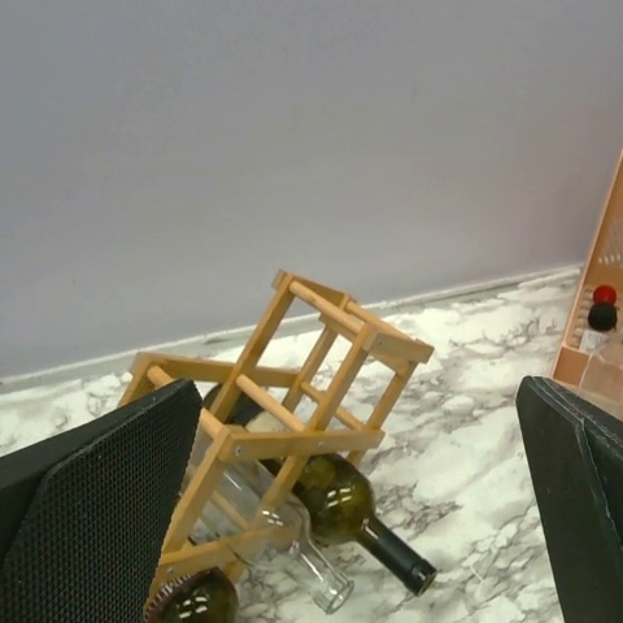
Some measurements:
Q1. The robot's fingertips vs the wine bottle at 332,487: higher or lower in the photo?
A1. higher

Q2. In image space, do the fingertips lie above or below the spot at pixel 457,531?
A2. above

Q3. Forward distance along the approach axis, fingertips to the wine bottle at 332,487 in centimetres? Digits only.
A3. 13.5

